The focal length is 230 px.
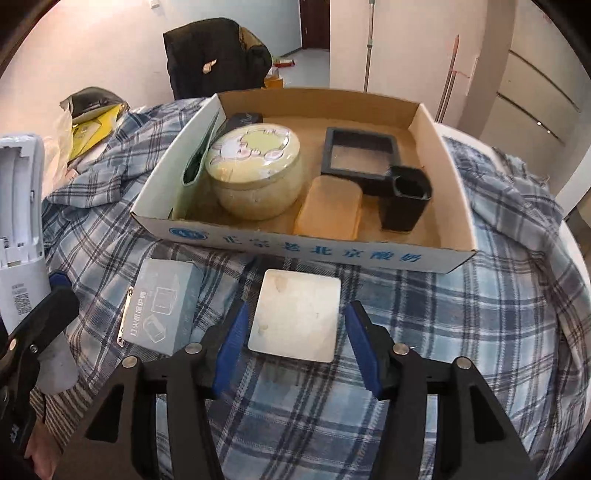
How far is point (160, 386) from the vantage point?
0.061m

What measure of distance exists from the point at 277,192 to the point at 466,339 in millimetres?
169

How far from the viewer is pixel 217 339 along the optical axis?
8.3cm

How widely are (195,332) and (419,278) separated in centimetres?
15.7

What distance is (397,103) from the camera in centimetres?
19.2

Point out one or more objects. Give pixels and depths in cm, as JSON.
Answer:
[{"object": "white square tile", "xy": [297, 314], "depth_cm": 11.4}, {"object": "cardboard box", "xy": [313, 251], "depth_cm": 13.3}]

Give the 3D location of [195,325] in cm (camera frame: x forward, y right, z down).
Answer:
(13.4, -6.6, 5.3)

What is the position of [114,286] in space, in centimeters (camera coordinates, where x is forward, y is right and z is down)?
(14.8, -15.4, 3.4)

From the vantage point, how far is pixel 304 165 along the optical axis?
0.195m

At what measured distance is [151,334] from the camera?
0.368 feet

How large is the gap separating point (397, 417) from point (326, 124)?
25.4cm

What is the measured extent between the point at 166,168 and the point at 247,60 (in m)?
1.268

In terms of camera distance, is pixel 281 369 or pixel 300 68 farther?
pixel 300 68

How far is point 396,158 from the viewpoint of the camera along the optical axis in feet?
0.569

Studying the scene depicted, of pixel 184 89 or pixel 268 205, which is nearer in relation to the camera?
pixel 268 205

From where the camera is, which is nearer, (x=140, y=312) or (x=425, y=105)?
(x=140, y=312)

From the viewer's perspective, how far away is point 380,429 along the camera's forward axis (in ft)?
0.314

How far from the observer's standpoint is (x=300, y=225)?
0.143 metres
